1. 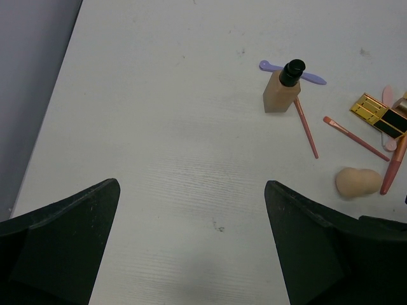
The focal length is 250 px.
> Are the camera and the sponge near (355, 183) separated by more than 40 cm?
No
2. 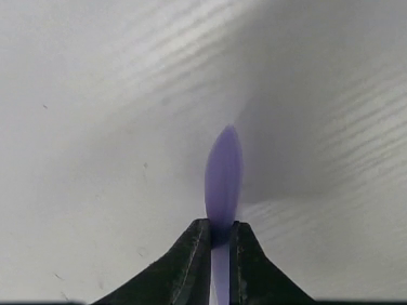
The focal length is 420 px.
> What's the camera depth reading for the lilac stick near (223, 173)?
15.0 cm
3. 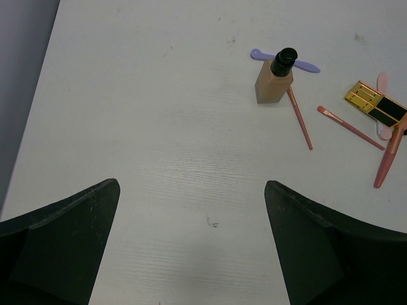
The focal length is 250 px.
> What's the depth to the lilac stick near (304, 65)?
36.4 cm
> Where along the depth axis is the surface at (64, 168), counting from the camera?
33.7 cm
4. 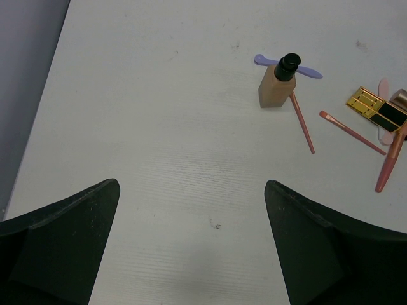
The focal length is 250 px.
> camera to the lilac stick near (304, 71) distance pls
37.1 cm
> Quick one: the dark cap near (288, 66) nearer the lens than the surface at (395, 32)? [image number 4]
Yes
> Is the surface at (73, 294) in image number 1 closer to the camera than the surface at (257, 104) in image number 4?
Yes
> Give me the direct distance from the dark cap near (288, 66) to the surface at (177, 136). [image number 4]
16.7 cm
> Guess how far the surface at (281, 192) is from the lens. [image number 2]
15.0 cm
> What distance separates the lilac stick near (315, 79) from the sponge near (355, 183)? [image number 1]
16.8 cm
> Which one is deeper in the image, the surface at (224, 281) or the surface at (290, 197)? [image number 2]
The surface at (224, 281)
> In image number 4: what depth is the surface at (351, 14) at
39.3 cm
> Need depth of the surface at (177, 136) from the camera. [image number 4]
35.1 cm
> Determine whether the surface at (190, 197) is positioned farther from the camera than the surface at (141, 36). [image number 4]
No
